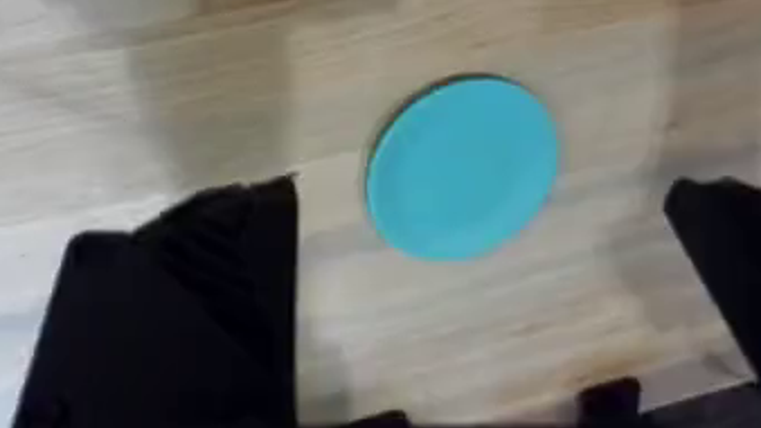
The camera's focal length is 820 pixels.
Prompt: Looking at the picture, what's the actual width of the blue plate near column 467, row 152, in mm? No need to be exact.
Response: 114 mm

Prompt: what depth is the blue plate near column 467, row 152 at
Report lengths in mm. No need to be exact.
Response: 462 mm

